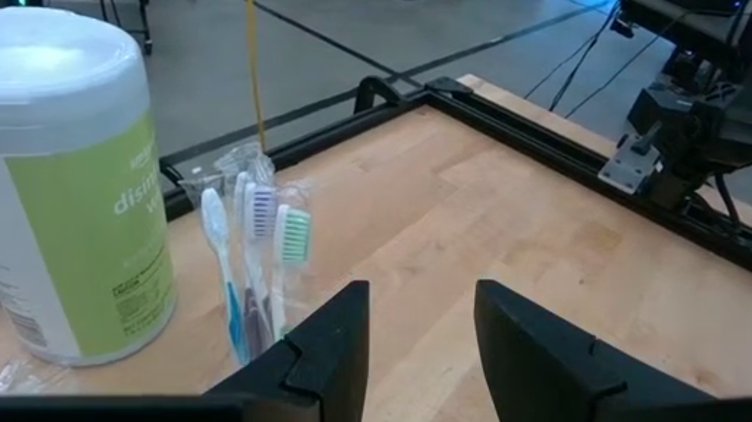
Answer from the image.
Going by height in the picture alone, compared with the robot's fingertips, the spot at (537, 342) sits lower.
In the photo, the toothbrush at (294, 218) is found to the left of the gripper.
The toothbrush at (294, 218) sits 21.5 cm from the camera.
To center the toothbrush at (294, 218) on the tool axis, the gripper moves 4.8 cm left and 2.0 cm down.
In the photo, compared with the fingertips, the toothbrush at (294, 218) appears higher.
